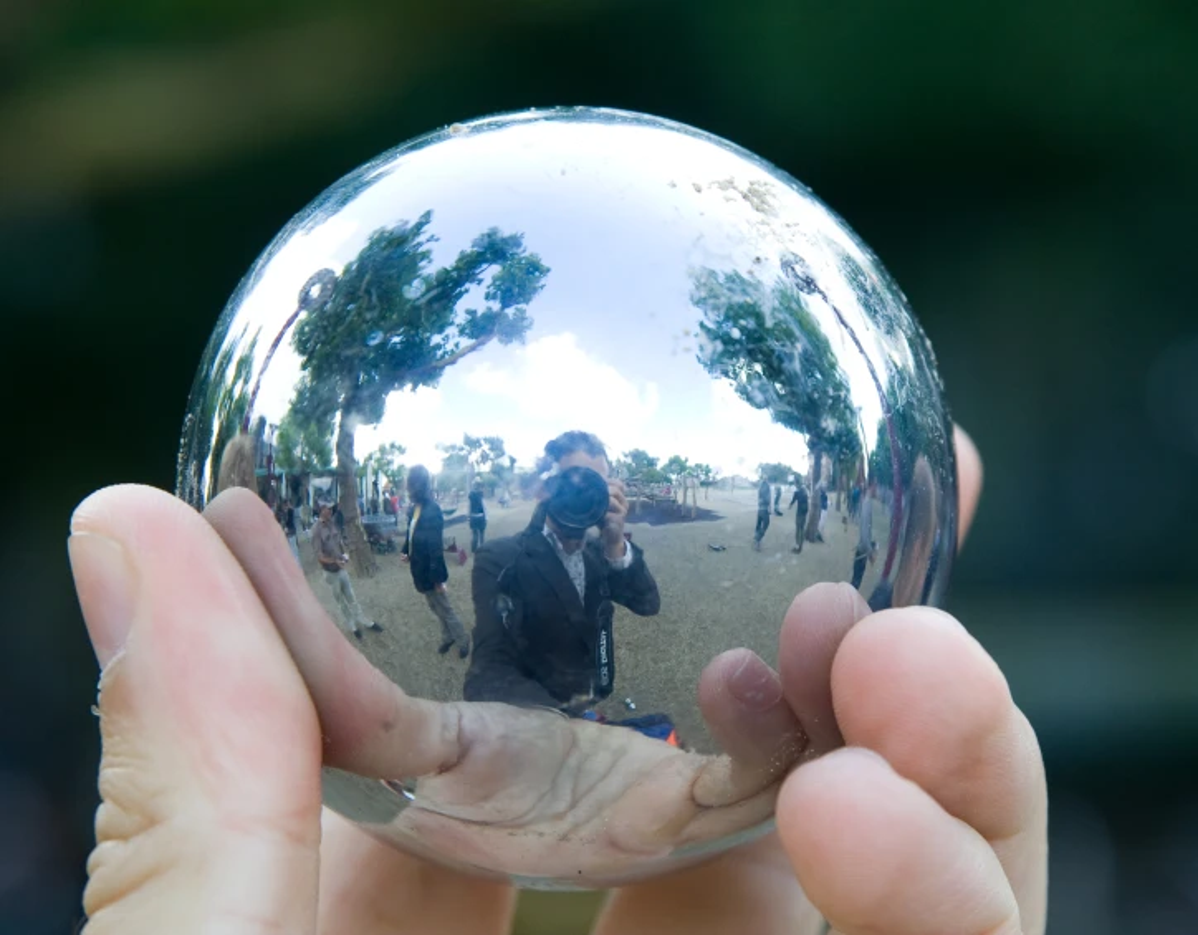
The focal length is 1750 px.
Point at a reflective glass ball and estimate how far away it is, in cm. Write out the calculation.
Location: (570, 474)
Opposite edges: (483, 871), (642, 116)
Span in pixels = √((642 - 483)² + (871 - 116)²) = 772 px
Actual span ≈ 7.5 cm
Depth = focal length · actual span / span in pixels = 1750 · 7.5 / 772 = 17.0 cm
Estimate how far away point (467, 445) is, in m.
0.16
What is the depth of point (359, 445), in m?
0.17
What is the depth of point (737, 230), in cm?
17.5
